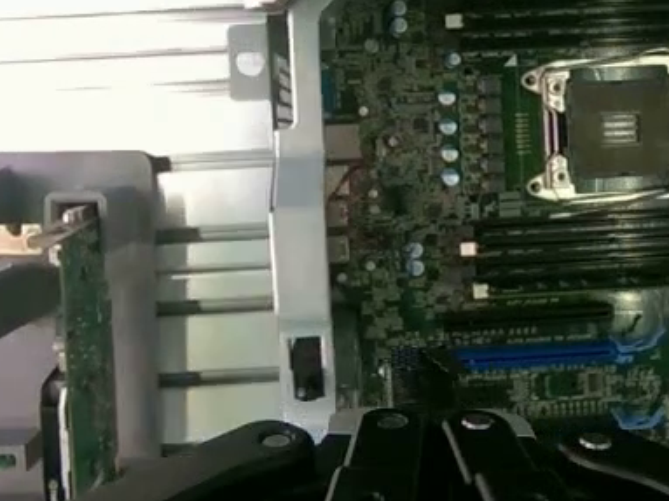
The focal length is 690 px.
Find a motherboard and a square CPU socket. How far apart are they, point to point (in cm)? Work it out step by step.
Motherboard: at (603, 166), depth ≈ 36.1 cm
Square CPU socket: at (622, 116), depth ≈ 36.1 cm
Gap across the image ≈ 2.8 cm
Depth gap = 36.1 − 36.1 = 0.0 cm
Total distance = √(gap across the image² + depth gap²) = √(2.8² + 0.0²) = 2.8 cm
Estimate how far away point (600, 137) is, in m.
0.360
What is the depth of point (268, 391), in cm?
38.0
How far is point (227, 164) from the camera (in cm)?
37.6
